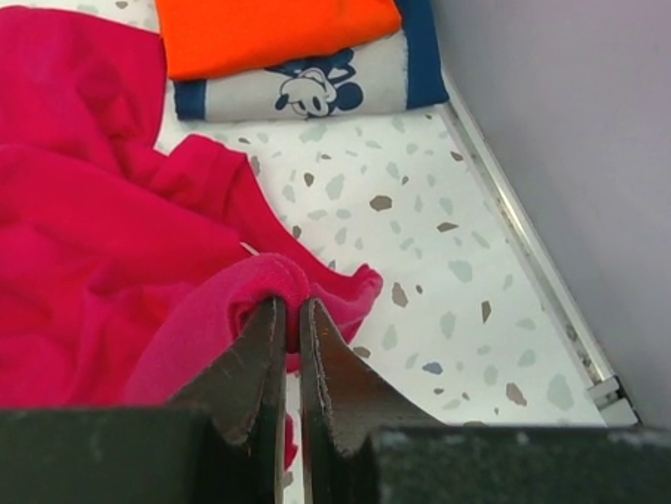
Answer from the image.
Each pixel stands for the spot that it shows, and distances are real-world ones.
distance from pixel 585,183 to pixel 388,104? 17.2 centimeters
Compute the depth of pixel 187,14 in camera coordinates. 46.7 centimeters
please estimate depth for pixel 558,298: 51.8 centimeters
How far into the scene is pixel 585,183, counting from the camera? 47.1 centimeters
